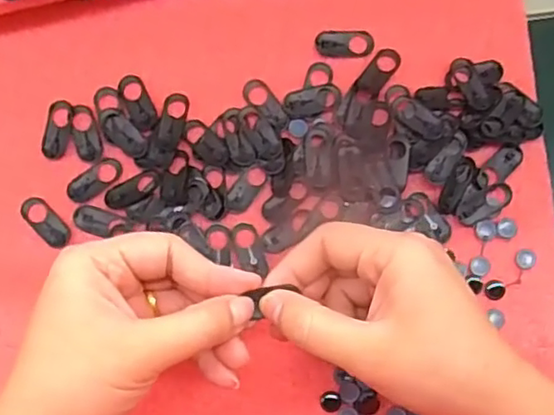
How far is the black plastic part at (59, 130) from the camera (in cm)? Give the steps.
Opposite edges: (65, 101), (51, 159)
True size ~ 3.2 cm
Size in the image = sqrt((65 - 51)**2 + (159 - 101)**2) = 60 px
Focal length ~ 630 px
Depth = focal length * true size / size in the image = 630 * 3.2 / 60 = 33.6 cm
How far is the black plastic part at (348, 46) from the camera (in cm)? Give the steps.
Opposite edges: (314, 45), (374, 44)
True size ~ 3.3 cm
Size in the image = sqrt((374 - 314)**2 + (45 - 44)**2) = 60 px
Depth = focal length * true size / size in the image = 630 * 3.3 / 60 = 34.6 cm
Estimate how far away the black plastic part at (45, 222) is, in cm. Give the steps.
Opposite edges: (24, 201), (67, 244)
True size ~ 3.3 cm
Size in the image = sqrt((67 - 24)**2 + (244 - 201)**2) = 61 px
Depth = focal length * true size / size in the image = 630 * 3.3 / 61 = 34.1 cm
